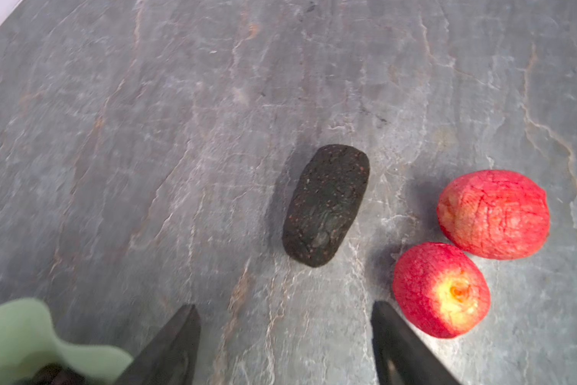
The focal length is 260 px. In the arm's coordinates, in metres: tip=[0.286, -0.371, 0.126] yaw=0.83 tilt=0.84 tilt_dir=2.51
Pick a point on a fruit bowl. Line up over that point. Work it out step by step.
Fruit bowl: at (3, 333)
Spot straight below the gripper: (293, 299)
Error right in the image ~ -0.176 m
Error up in the image ~ -0.015 m
Image right, in the arm's axes = (cos(yaw), sin(yaw)) = (cos(0.83), sin(0.83)) = (0.675, 0.738)
Image up, in the arm's axes = (-sin(yaw), cos(yaw)) = (-0.738, 0.675)
Move = error right * image right + error up * image up = -0.176 * (0.675, 0.738) + (-0.015) * (-0.738, 0.675) = (-0.108, -0.140) m
New position = tip + move = (0.286, -0.371) + (-0.108, -0.140) = (0.178, -0.511) m
Distance to move = sqrt((-0.108)**2 + (-0.140)**2) = 0.177 m
Lined up already (within 0.02 m)? 0.177 >= 0.02, so no
